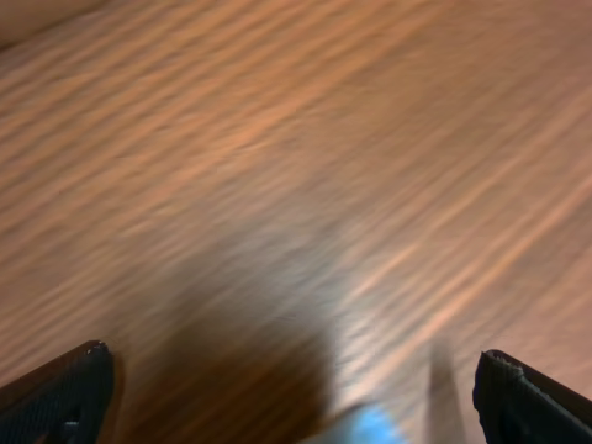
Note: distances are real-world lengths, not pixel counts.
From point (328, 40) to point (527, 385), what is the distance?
128mm

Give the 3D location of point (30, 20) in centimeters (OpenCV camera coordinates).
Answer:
(-9.1, -6.9, 13.7)

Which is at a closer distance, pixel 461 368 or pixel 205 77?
pixel 461 368

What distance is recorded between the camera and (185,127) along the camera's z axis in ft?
0.445

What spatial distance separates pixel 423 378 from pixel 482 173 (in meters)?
0.070

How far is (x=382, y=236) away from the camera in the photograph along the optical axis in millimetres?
127

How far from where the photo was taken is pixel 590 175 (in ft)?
0.451

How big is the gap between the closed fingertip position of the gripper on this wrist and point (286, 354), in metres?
0.020

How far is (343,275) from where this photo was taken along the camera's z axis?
122 mm

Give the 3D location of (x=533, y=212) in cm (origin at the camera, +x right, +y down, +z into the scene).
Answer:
(7.9, -0.3, 13.2)

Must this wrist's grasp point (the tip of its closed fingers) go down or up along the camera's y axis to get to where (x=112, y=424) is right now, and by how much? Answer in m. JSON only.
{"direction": "down", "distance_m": 0.020}

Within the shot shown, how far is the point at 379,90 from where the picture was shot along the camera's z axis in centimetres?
14.4

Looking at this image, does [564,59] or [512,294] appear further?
[564,59]

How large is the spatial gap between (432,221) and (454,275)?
0.018m

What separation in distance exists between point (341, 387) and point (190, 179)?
78 mm

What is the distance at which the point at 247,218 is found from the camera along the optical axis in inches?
4.99

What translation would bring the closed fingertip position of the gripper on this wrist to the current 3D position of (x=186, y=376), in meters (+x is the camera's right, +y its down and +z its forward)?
(-0.030, 0.009, 0.016)

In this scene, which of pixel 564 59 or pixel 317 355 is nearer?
pixel 317 355

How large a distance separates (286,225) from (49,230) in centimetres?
7.3

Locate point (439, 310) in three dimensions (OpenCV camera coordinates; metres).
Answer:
(0.043, 0.027, 0.120)

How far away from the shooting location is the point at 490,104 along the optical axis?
0.145 metres

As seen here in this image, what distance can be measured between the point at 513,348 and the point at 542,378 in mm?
46

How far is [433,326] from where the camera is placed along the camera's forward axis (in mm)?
119

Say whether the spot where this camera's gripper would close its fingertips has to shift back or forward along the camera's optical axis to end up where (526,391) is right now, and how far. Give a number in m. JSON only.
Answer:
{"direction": "back", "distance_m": 0.020}

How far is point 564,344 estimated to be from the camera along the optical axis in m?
0.119
